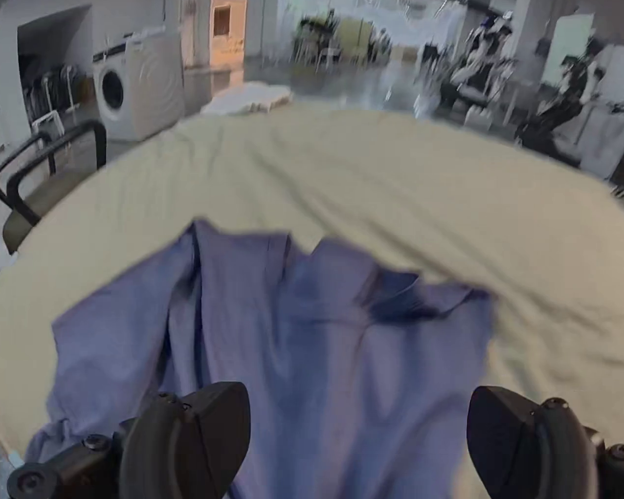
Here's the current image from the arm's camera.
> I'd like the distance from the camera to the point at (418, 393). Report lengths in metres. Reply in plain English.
The point at (418, 393) is at a depth of 0.180 metres.
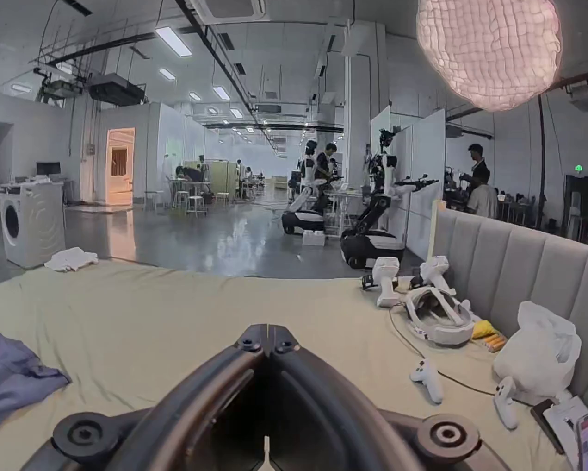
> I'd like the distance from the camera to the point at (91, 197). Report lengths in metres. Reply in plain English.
The point at (91, 197) is at a depth of 6.069 metres.
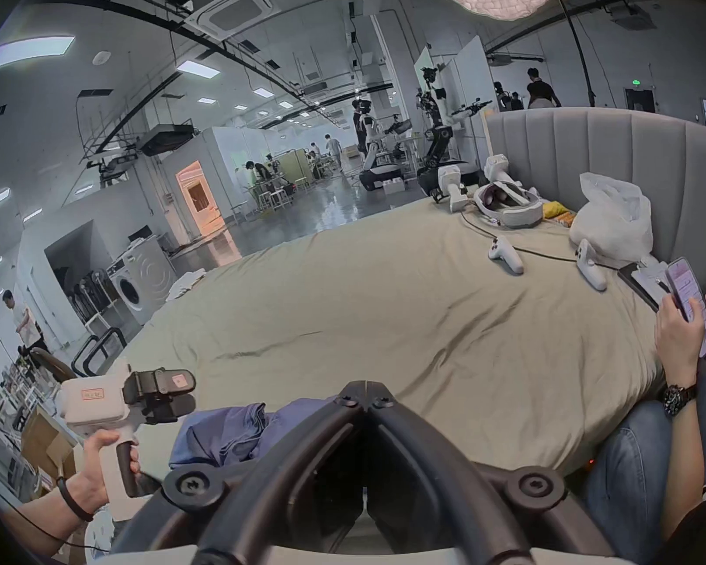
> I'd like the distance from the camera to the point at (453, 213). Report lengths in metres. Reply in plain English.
The point at (453, 213) is at a depth of 0.897 metres.
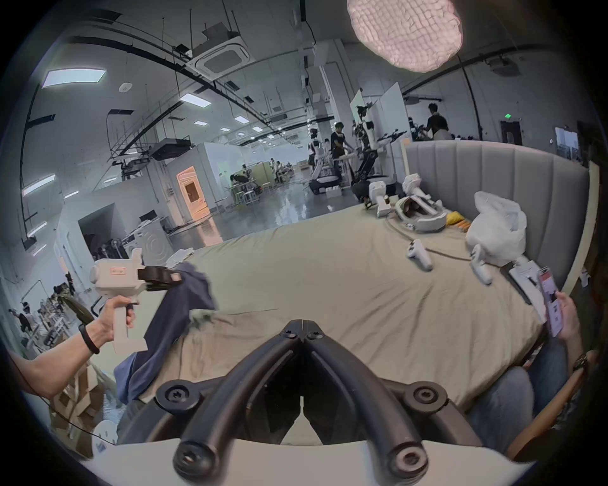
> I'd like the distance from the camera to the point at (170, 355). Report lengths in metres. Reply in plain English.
The point at (170, 355) is at a depth of 0.386 metres.
